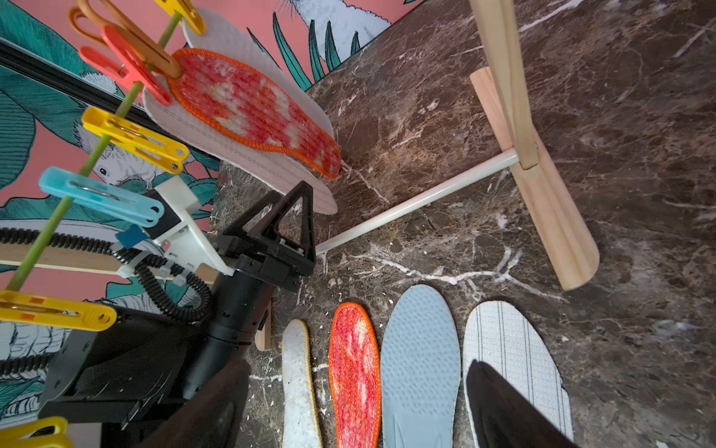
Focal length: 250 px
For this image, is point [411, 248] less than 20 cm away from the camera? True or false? False
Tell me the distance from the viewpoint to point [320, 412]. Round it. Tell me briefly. It's roughly 32 cm from the lens.
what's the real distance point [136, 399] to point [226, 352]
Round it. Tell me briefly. It comes to 6 cm.
